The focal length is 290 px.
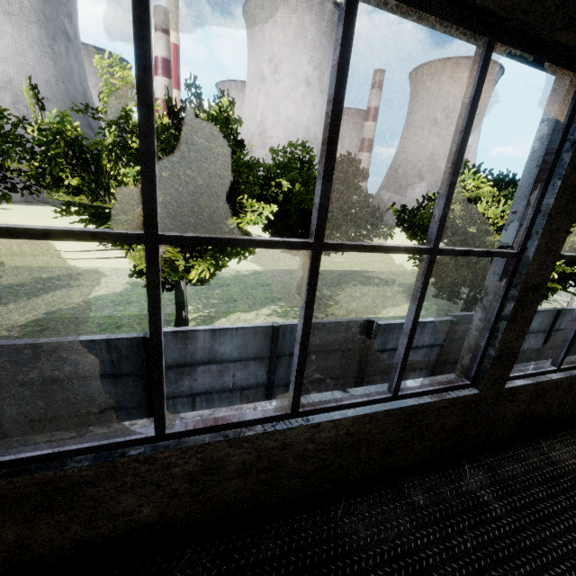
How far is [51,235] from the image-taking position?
1.30 m

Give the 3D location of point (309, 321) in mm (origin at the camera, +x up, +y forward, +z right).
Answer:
(-225, 1921, 141)

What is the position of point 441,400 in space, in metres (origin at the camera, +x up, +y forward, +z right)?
(-1.01, 2.59, 1.38)

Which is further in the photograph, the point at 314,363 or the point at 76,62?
the point at 76,62

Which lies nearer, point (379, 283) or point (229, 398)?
point (229, 398)

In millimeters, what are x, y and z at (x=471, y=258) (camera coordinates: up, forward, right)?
(1197, 11789, 7497)

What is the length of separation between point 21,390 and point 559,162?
8.74 metres

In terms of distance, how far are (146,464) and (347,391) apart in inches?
63.7

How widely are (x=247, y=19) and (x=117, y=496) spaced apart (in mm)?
86972

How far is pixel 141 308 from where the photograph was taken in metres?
15.9

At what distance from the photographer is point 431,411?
260 cm

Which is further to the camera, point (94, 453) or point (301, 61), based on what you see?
point (301, 61)

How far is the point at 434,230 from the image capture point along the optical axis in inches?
80.0

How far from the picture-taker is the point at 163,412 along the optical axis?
70.7 inches

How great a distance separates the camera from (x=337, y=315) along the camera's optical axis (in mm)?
17875

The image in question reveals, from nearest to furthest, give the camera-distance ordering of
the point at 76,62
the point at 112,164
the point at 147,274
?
the point at 147,274, the point at 112,164, the point at 76,62

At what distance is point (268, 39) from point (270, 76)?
6899mm

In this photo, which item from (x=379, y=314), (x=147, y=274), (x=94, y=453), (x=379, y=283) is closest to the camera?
(x=147, y=274)

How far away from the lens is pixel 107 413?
657 cm

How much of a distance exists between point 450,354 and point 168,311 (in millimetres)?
13570

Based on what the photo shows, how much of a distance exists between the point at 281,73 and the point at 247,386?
72079 mm

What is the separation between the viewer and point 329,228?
723 inches

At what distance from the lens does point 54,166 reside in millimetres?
8508
